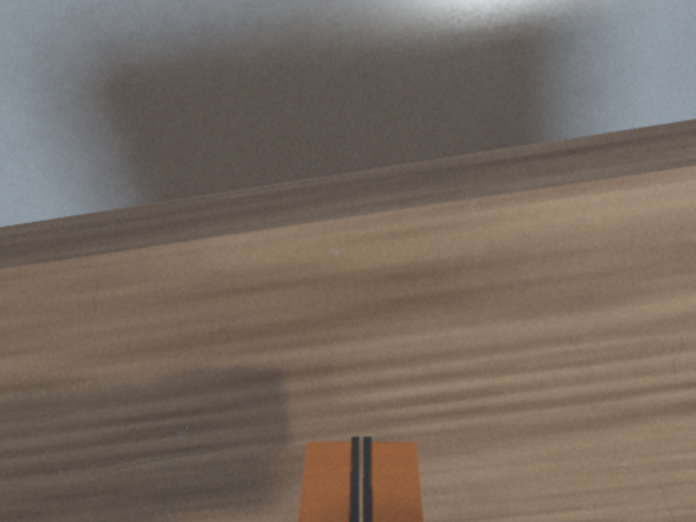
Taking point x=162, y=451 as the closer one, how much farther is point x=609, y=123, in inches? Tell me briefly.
Depth difference is 26.9 in.
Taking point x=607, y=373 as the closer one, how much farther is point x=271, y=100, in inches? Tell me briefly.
Depth difference is 27.8 in.
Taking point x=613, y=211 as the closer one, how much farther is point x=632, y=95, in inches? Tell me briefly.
Depth difference is 27.5 in.
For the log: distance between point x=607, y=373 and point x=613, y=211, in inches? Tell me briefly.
About 1.6 in.
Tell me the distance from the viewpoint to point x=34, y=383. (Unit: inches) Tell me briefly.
Around 5.3 in.
